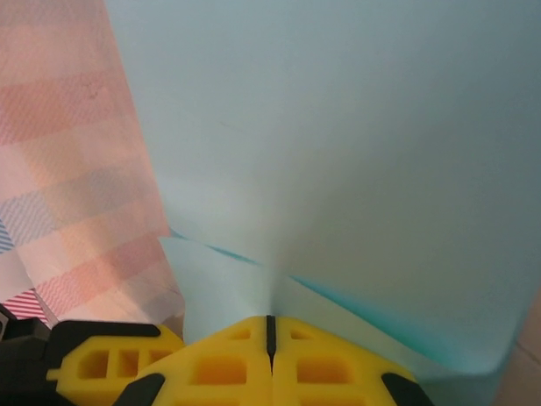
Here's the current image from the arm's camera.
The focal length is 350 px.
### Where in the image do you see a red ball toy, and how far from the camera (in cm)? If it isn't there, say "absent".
absent

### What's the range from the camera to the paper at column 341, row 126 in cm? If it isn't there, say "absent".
5.8 centimetres

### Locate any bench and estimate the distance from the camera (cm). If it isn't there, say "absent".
absent

